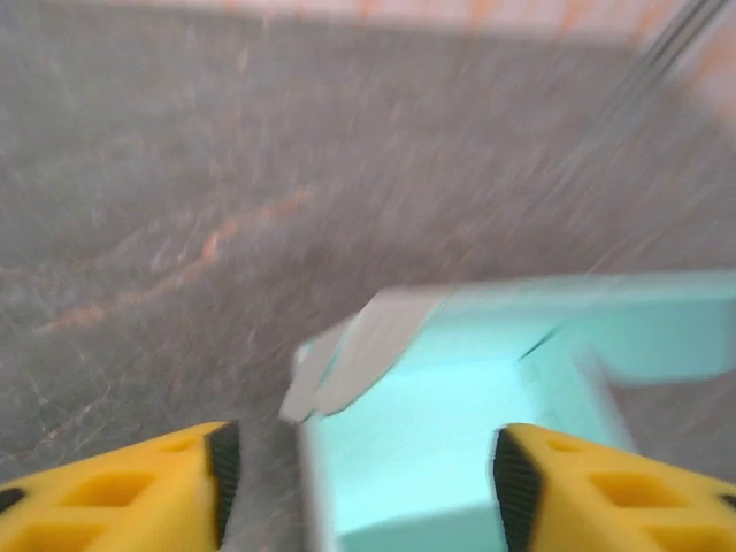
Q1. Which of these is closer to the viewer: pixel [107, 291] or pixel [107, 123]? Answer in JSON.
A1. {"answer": "pixel [107, 291]"}

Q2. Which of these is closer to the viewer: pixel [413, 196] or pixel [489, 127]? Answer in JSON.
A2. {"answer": "pixel [413, 196]"}

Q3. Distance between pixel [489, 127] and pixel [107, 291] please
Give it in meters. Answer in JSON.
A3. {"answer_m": 0.345}

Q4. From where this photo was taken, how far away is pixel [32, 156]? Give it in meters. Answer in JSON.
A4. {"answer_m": 0.276}

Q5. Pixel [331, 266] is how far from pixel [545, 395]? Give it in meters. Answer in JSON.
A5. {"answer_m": 0.154}

